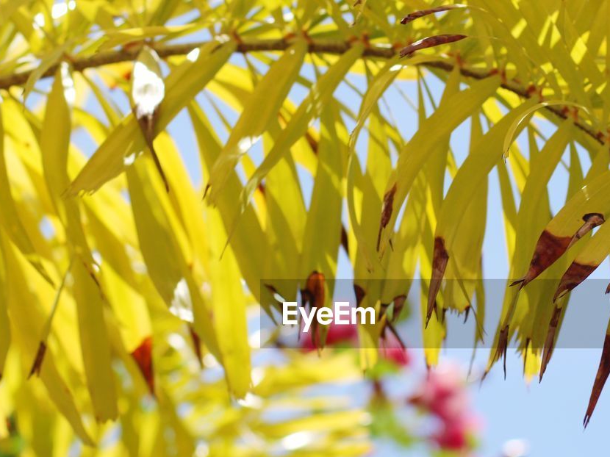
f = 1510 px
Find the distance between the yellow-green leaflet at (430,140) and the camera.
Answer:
Approx. 1.91 m.
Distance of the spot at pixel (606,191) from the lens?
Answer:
Approx. 1.82 m.
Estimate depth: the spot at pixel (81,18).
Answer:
Approx. 2.46 m.
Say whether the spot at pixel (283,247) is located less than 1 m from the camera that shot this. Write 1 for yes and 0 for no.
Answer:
0
